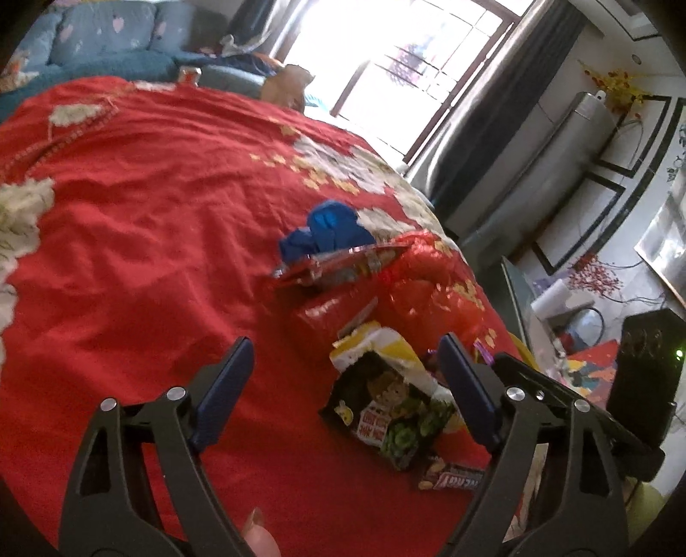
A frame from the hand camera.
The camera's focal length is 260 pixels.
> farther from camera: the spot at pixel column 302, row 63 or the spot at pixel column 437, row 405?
spot at pixel column 302, row 63
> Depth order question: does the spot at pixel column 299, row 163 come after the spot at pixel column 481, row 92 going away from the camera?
No.
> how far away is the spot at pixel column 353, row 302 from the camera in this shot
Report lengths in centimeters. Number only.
17.4
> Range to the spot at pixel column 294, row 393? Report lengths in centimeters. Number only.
13.3
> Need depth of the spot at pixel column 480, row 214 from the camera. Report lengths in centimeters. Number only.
187.1
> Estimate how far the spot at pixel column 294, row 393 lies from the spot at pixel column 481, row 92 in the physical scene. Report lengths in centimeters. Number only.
204.5
